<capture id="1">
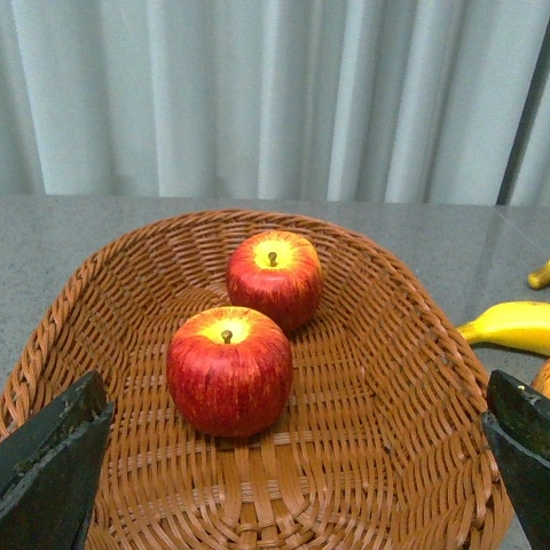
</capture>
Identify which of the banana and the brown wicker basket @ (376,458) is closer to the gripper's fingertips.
brown wicker basket

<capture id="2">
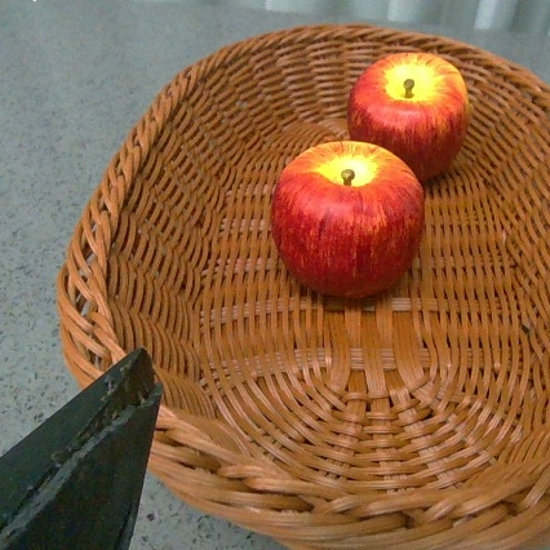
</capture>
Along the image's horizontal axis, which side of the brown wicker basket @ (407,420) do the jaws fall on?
left

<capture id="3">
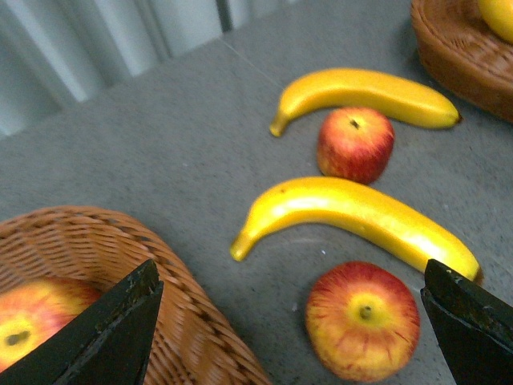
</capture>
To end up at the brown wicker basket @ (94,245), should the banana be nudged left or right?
left

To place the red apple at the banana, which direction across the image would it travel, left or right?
right

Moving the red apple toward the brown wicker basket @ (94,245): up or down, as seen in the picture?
up

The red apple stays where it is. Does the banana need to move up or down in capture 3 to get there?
down

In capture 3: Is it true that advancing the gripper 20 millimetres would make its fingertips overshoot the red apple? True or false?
false

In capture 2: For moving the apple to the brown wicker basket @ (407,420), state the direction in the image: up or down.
down

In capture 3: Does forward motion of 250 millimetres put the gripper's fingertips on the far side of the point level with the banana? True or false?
true

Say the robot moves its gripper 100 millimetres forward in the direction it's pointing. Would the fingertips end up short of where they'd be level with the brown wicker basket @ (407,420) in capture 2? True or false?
false

